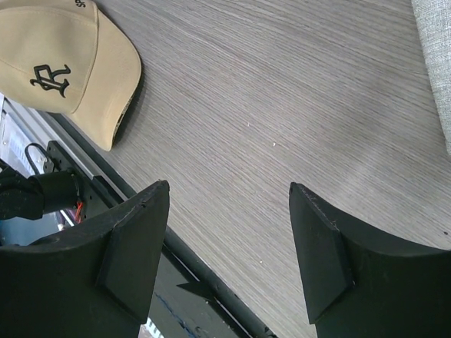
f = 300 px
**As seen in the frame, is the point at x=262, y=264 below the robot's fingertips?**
Yes.

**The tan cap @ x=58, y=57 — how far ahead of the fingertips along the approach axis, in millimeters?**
250 millimeters.

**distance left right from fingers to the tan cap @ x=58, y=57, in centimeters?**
21.8 centimeters to the left.

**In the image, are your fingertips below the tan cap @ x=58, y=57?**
Yes.

